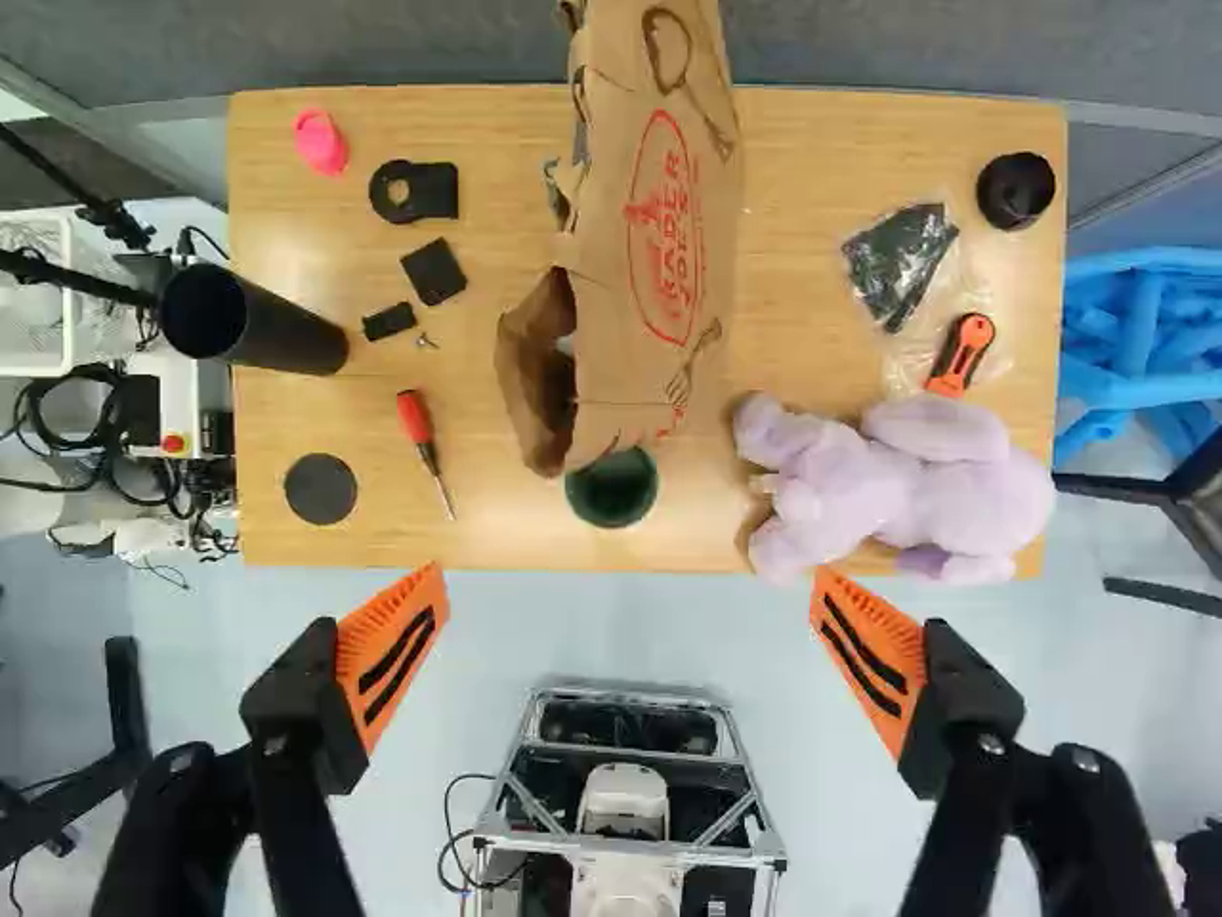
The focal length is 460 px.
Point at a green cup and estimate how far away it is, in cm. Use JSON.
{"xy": [613, 490], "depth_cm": 45.5}
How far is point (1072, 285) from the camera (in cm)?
106.5
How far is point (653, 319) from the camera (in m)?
0.369
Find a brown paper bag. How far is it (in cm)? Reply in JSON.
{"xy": [659, 247], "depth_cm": 38.8}
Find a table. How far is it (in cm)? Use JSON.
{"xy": [802, 132], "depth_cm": 54.9}
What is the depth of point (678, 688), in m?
1.314
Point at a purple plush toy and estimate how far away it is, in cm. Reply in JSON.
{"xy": [898, 486], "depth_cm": 44.8}
